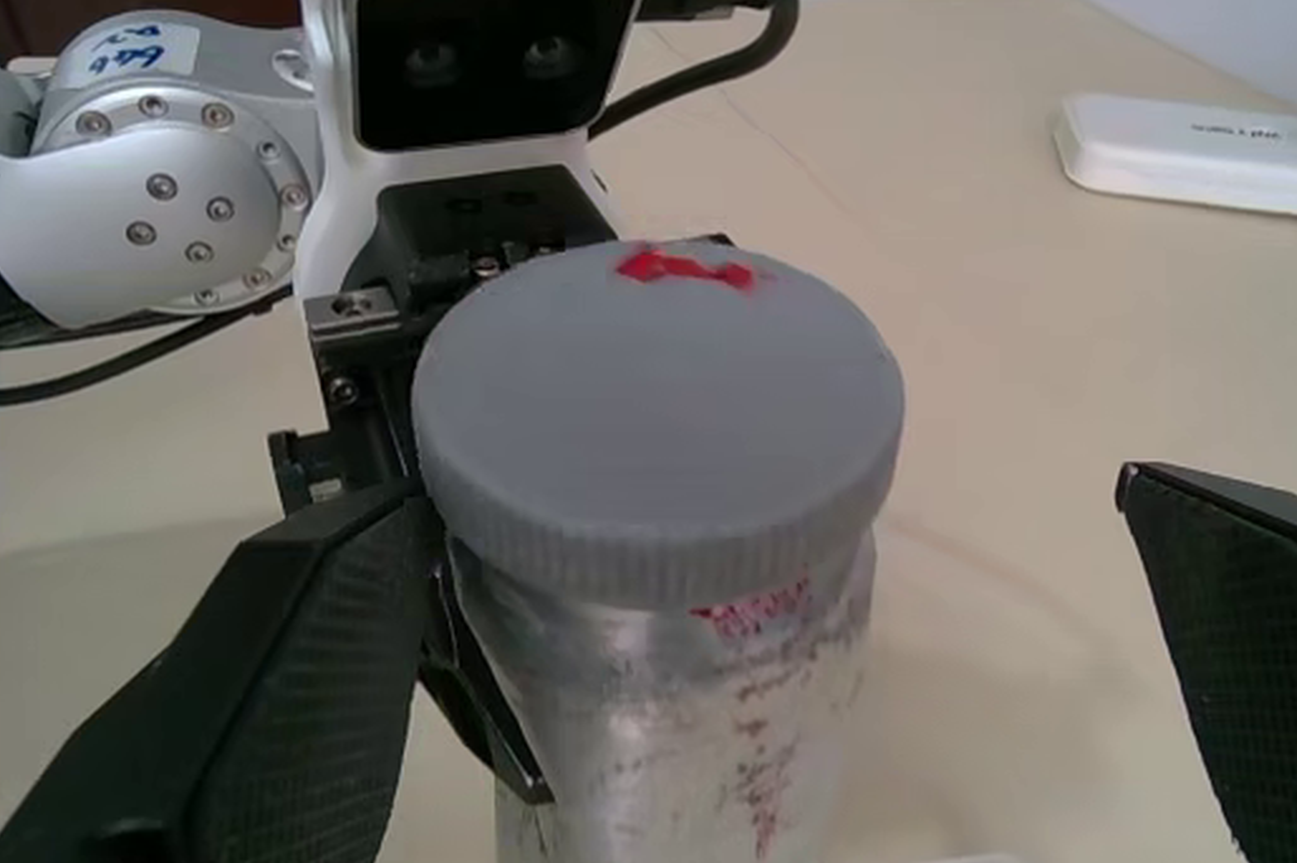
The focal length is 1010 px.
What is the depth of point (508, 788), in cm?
12.9
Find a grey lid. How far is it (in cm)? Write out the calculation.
Pixel: (667, 440)
Opposite edges: (415, 425), (902, 425)
Apparent span = 902 - 415 = 487 px
True span ≈ 4.7 cm
Depth = focal length * true span / apparent span = 1010 * 4.7 / 487 = 9.7 cm
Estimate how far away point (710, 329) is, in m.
0.108
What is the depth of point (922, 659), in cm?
31.8
